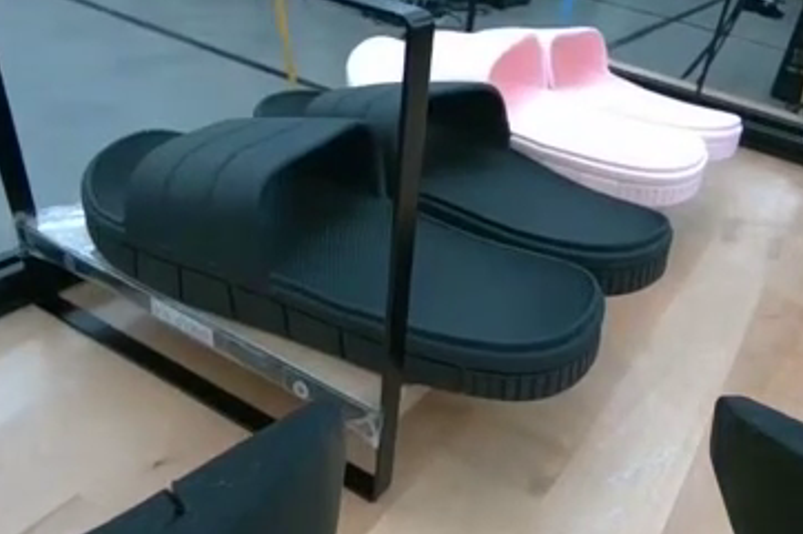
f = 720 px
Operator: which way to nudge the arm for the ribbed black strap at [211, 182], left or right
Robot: Left.
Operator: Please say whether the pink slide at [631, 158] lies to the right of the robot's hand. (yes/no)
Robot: Yes.
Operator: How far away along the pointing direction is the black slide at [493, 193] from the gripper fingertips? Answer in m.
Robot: Approximately 0.251 m.
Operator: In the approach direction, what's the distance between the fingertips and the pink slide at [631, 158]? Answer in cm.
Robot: Approximately 32.5 cm.
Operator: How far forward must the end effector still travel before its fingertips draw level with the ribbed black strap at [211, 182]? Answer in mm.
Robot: Approximately 167 mm.
